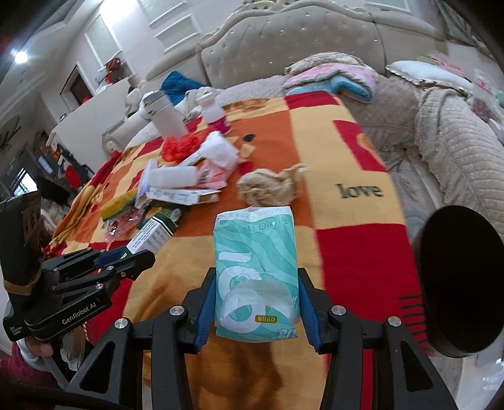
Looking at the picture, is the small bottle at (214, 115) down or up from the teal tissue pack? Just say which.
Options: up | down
up
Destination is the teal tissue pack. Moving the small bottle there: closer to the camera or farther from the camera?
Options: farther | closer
closer
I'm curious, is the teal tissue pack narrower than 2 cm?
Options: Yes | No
No
